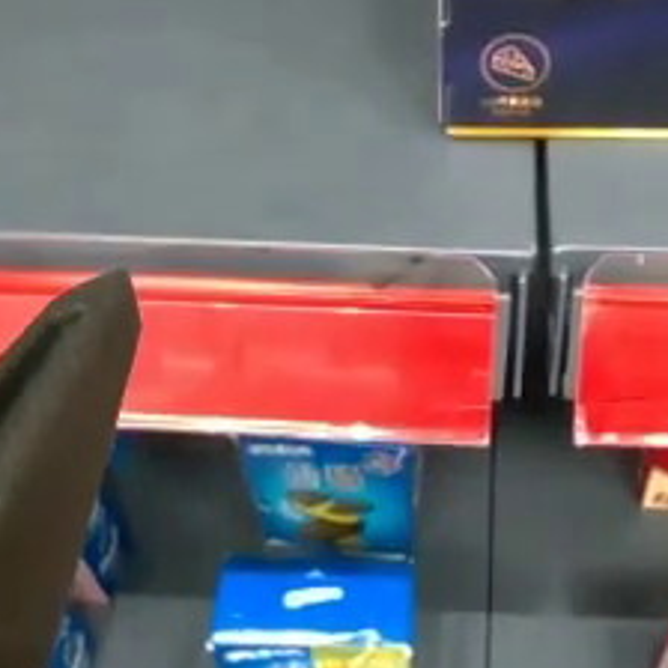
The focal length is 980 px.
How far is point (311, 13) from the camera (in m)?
0.298
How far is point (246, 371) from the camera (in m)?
0.239
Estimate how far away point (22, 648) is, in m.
0.088
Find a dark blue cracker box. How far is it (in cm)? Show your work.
Pixel: (311, 639)
Edge pixels: (210, 647), (413, 647)
Size in pixels = 413 − 210 = 203 px
Real size ≈ 9.6 cm
Distance = focal length × real size / size in pixels = 980 × 9.6 / 203 = 46.3 cm
